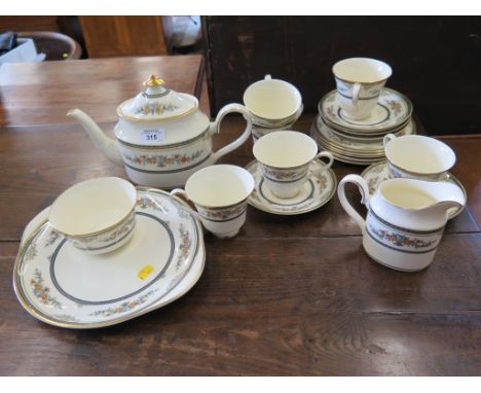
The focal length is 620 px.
1. how long the teapot lid in real life
4.3in
2. How long is the teapot at (x=161, y=135), as best you can tell?
10.2in
3. For this image, determine the depth of the teapot lid.
34.0in
